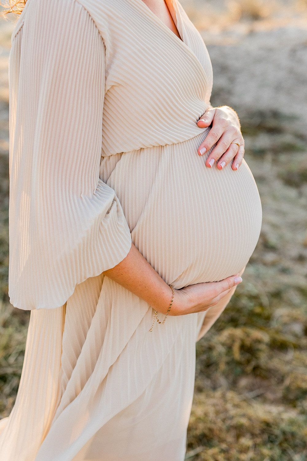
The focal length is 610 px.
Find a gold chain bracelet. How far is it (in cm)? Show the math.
Pixel: (168, 310)
Opposite edges: (151, 331), (174, 292)
Span in pixels = sqrt((174 - 151)^2 + (331 - 292)^2) = 45 px
True span: about 9.5 cm
Distance = focal length * true span / span in pixels = 610 * 9.5 / 45 = 128.8 cm
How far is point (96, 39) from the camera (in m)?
1.042
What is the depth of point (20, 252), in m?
1.114
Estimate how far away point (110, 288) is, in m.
1.236
